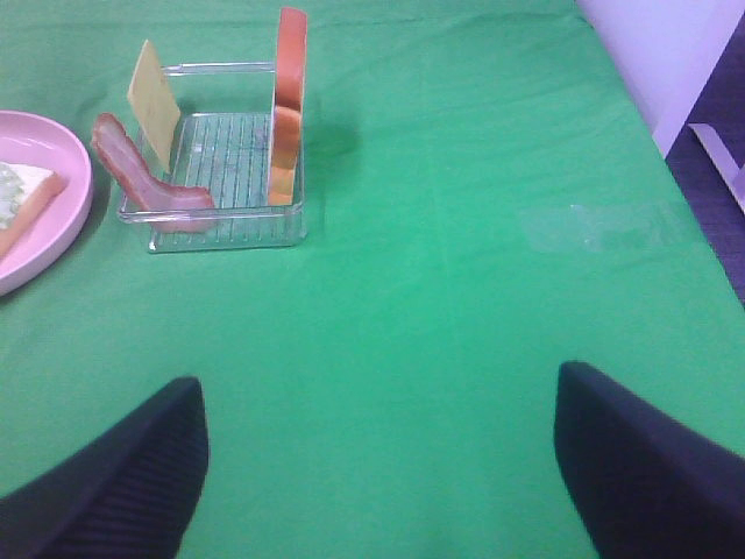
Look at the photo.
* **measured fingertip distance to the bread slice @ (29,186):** 44.6 cm
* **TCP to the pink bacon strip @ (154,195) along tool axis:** 33.8 cm
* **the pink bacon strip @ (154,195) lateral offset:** left by 16.0 cm
